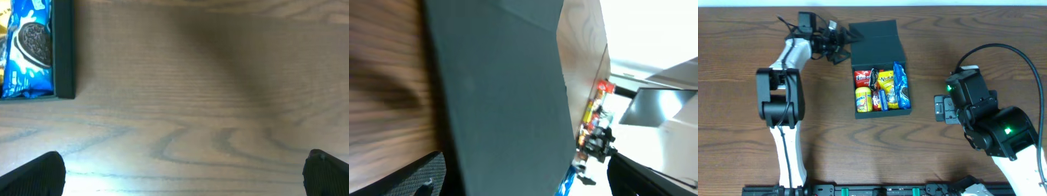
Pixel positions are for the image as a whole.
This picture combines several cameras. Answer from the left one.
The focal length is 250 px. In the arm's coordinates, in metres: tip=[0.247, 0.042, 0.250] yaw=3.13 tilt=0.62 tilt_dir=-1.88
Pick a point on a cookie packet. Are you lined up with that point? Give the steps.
Cookie packet: pixel (30, 26)
Spot straight below the gripper: (144, 132)
Offset right in the image: about -0.120 m
Offset up in the image: about 0.109 m
Image right, in the arm's axes = (cos(yaw), sin(yaw)) = (cos(3.13), sin(3.13)) = (-1.000, 0.012)
Image up, in the arm's axes = (-sin(yaw), cos(yaw)) = (-0.012, -1.000)
Move = offset right * image right + offset up * image up = -0.120 * (-1.000, 0.012) + 0.109 * (-0.012, -1.000) = (0.119, -0.110) m
Target = tip + move = (0.247, 0.042) + (0.119, -0.110) = (0.366, -0.068) m
Distance to move = sqrt(0.119^2 + (-0.110)^2) = 0.162 m
Lined up (within 0.02 m)? 0.162 >= 0.02, so no
